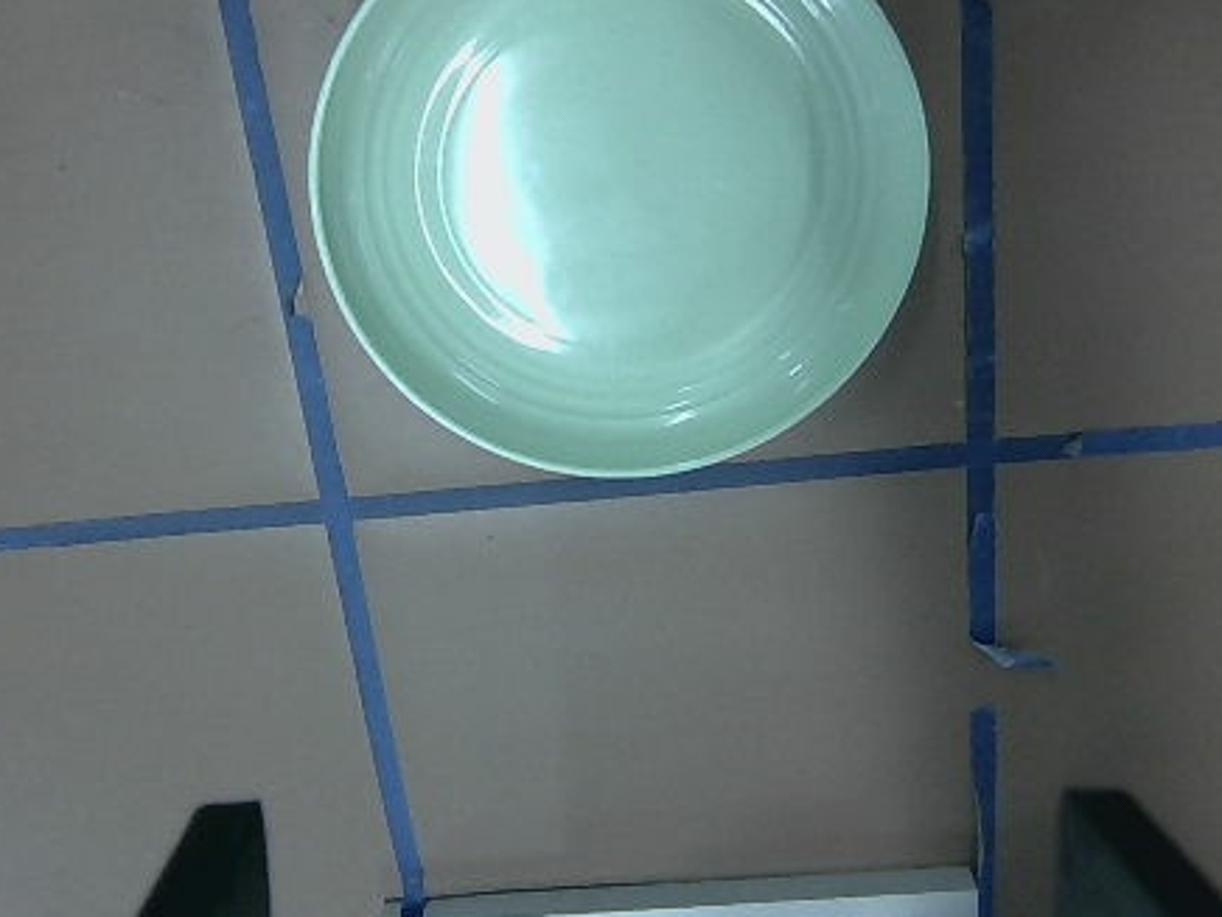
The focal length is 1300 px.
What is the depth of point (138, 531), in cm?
50.4
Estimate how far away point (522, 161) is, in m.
0.439
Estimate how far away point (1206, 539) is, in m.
0.483
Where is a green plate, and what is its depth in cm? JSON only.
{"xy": [623, 169], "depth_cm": 43.8}
